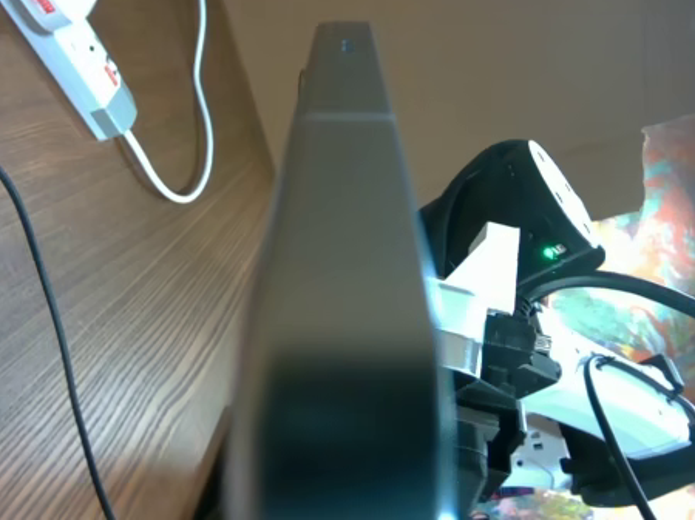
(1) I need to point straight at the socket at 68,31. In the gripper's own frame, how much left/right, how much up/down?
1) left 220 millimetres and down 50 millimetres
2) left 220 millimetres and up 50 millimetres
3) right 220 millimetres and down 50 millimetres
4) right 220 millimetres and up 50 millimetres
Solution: 2)
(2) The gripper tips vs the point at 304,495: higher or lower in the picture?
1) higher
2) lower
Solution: 1)
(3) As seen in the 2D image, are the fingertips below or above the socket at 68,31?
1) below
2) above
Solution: 1)
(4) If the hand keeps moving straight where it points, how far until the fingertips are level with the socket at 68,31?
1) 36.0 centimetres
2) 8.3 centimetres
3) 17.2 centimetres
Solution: 1)
